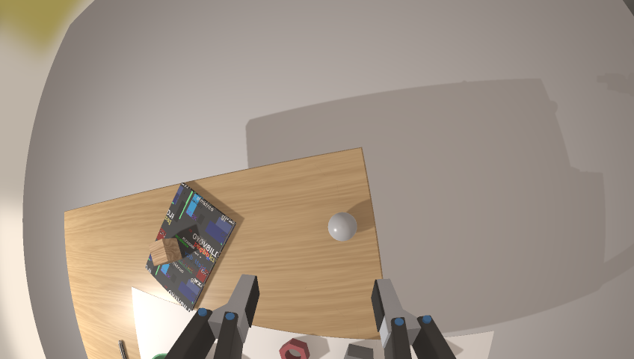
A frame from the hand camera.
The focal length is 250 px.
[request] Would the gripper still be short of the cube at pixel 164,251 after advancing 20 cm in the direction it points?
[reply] no
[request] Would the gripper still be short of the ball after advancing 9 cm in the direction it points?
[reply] yes
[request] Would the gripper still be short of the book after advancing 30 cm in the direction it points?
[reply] no
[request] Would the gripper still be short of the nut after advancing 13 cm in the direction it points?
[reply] no
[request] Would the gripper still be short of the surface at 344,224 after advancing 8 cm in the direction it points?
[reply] yes
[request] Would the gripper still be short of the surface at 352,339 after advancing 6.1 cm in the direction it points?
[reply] yes
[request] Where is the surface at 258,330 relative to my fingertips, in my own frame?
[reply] left by 9.3 cm, down by 22.9 cm, forward by 12.1 cm
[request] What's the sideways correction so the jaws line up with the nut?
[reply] left by 3.1 cm
